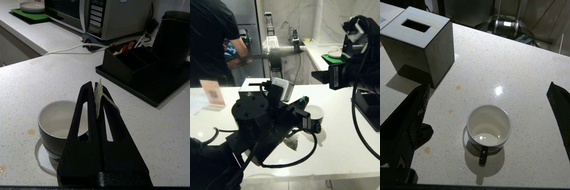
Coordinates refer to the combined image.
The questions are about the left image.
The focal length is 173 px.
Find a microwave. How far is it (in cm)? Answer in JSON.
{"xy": [110, 15], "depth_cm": 70.1}
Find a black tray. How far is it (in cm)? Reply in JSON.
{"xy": [155, 87], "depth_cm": 54.5}
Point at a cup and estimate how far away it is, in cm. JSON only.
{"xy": [57, 124], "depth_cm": 34.8}
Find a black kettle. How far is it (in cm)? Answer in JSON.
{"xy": [176, 37], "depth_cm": 55.5}
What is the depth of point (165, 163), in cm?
34.5
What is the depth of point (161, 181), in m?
0.316
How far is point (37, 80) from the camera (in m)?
0.542
